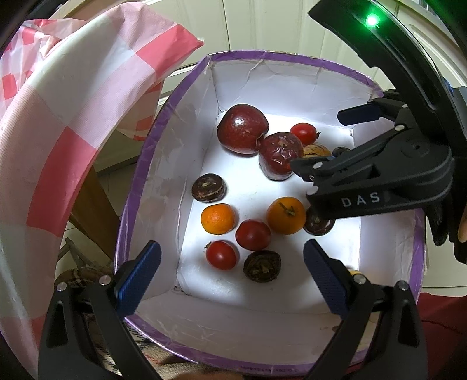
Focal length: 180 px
farther from camera (the red-white checked cloth at (127, 67) vs the cherry tomato at (252, 234)): The cherry tomato.
width of the red tomato at (221, 255) in scene: 1.4 in.
closest to lens, the wooden leg at (93, 214) or the red tomato at (221, 255): The wooden leg.
the wooden leg at (93, 214) distance from the red-white checked cloth at (127, 67): 4.9 in.
